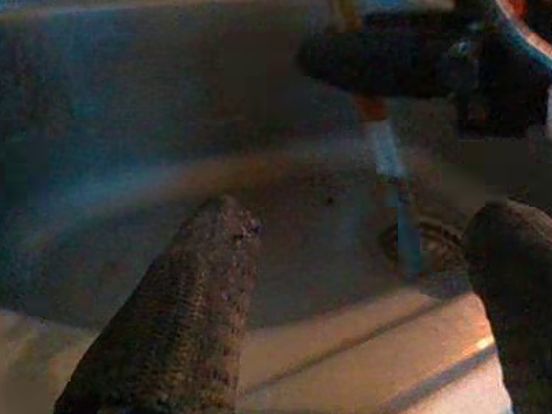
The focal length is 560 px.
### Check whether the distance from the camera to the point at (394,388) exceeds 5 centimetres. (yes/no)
yes

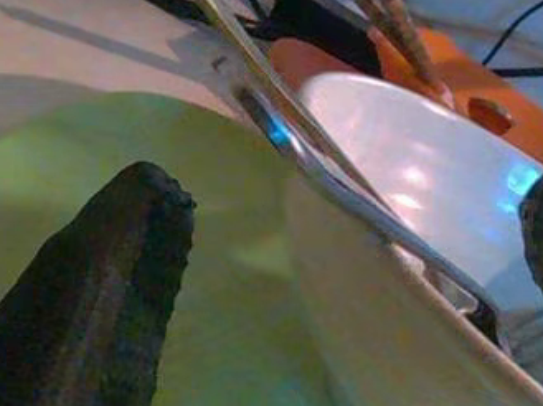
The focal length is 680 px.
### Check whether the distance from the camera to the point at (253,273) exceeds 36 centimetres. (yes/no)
no

